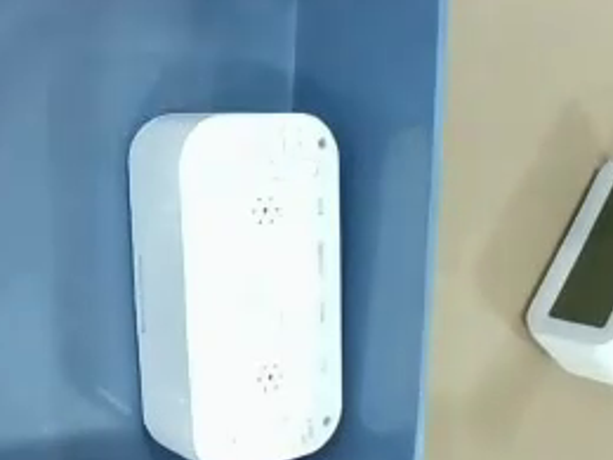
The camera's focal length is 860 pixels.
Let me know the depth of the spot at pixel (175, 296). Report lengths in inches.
Its depth is about 11.4 in.
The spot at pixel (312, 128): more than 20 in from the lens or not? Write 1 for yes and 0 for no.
0
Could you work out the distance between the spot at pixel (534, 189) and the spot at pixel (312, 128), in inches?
About 7.0 in.
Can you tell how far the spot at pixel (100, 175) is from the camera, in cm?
Maybe 31.3 cm.
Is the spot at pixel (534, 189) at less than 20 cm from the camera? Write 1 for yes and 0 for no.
0
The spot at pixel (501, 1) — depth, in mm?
Roughly 413 mm.
